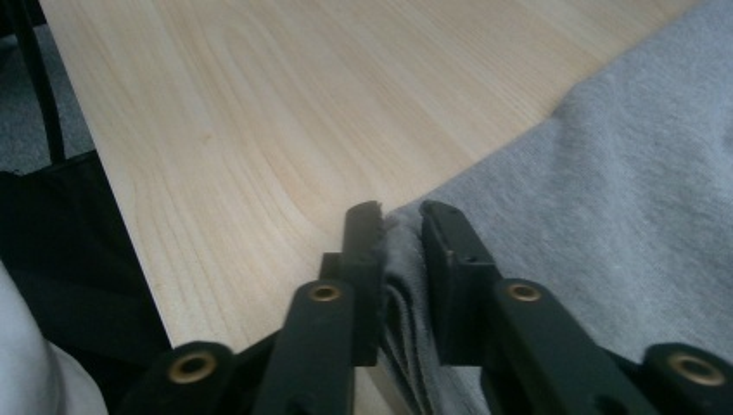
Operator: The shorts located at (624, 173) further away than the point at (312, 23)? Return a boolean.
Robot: false
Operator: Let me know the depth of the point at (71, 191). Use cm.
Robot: 20.1cm
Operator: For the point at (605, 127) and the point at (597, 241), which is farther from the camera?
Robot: the point at (605, 127)
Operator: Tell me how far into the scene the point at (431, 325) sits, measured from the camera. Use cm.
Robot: 8.3cm
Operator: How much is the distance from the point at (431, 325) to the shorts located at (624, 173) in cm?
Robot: 8.3cm
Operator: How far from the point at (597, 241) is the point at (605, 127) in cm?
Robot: 5.1cm
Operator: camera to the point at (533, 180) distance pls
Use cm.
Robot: 11.4cm
